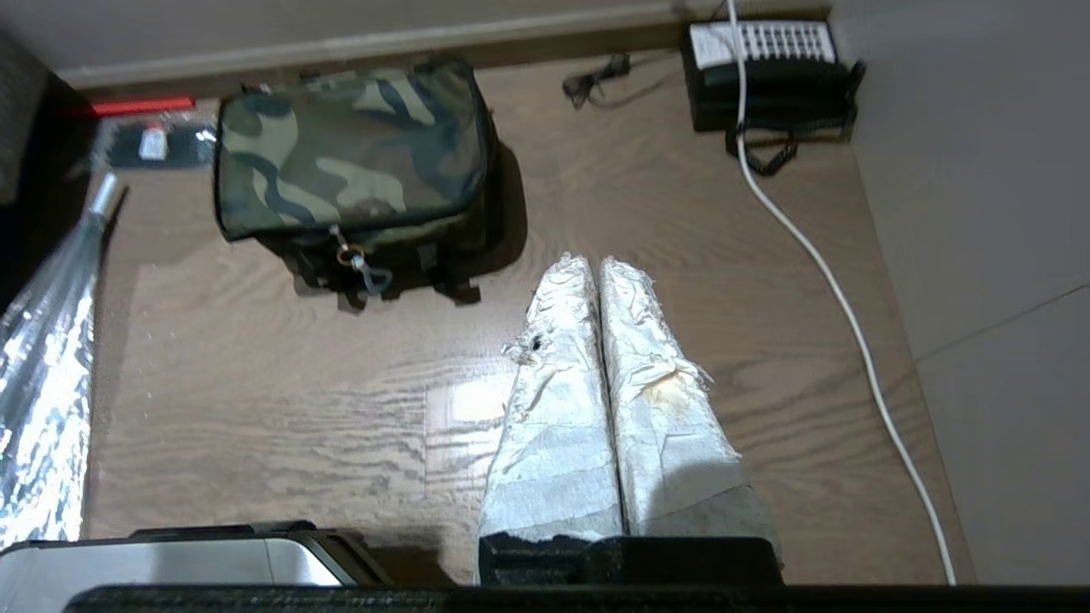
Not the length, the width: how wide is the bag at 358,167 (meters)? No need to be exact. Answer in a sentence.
Width-wise, the bag at 358,167 comes in at 0.31 m.
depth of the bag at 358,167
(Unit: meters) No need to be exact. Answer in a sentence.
The depth of the bag at 358,167 is 0.61 m.
